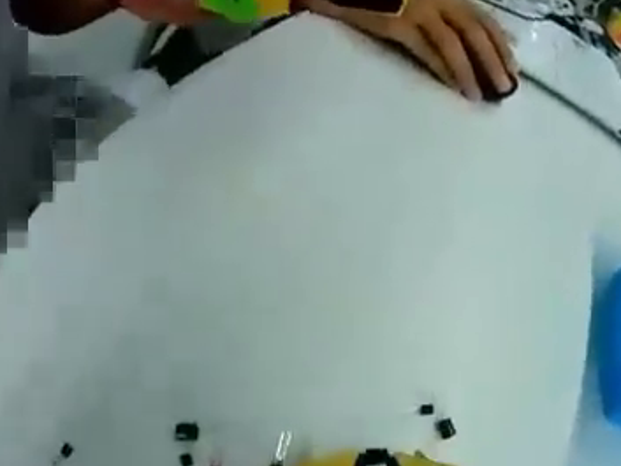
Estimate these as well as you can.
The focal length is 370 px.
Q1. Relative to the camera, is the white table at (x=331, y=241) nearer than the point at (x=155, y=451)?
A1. No

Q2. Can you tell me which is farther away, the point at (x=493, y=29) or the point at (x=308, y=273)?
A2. The point at (x=493, y=29)

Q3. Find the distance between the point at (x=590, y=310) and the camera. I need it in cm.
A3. About 16.7 cm

